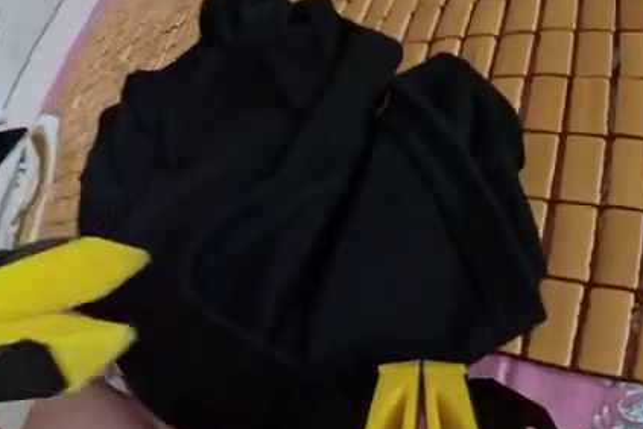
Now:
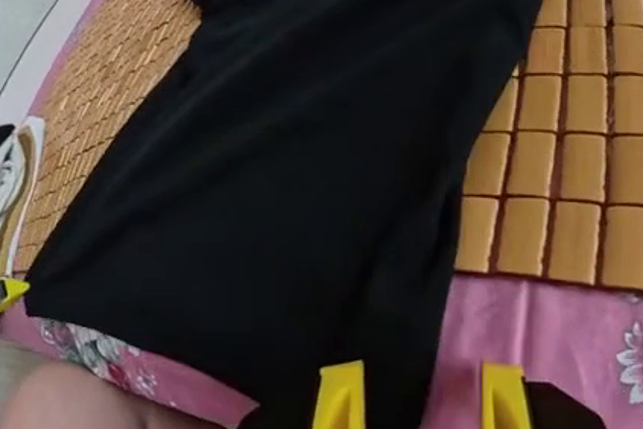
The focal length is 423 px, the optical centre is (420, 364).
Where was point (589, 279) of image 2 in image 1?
[565, 360]
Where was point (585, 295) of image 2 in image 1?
[560, 377]
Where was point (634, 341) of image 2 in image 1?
[602, 423]
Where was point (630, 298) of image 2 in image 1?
[602, 382]
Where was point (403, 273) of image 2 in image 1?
moved
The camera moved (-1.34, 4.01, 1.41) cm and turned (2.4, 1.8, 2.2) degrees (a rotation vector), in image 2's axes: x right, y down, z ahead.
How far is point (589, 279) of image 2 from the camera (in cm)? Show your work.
Match in image 1: (565, 360)
Lens distortion: too large to triangulate
Depth ≈ 17.1 cm
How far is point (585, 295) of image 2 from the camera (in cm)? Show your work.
Match in image 1: (560, 377)
Lens distortion: too large to triangulate
Depth ≈ 17.3 cm
